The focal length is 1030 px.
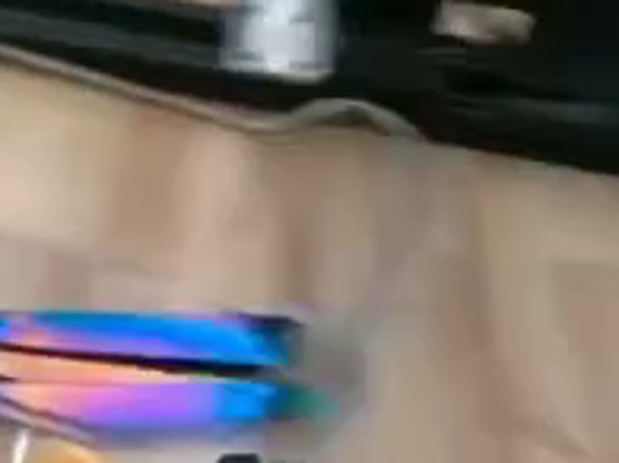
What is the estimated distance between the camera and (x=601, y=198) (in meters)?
0.61

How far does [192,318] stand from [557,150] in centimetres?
27.1

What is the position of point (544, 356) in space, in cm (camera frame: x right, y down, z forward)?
(10.6, 5.9, 49.0)

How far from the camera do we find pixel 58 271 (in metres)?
0.46

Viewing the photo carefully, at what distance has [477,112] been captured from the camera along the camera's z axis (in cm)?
60.6

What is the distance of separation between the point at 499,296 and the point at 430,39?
0.658 feet

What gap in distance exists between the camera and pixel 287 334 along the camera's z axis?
1.496 ft

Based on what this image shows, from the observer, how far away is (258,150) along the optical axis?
567mm

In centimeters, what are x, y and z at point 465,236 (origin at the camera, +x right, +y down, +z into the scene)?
(7.8, 0.4, 54.9)

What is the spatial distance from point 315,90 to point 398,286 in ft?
0.47

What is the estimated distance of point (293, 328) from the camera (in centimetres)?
46.2

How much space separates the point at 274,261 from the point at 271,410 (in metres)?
0.10

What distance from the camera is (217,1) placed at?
62.2cm

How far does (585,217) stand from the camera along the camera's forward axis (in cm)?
58.8

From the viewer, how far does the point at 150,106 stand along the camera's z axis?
1.896ft

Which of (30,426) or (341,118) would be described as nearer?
(30,426)

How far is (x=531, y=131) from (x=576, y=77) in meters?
0.28

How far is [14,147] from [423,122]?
233 mm

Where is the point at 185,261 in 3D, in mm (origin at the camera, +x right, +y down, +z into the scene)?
(-60, 15, 484)
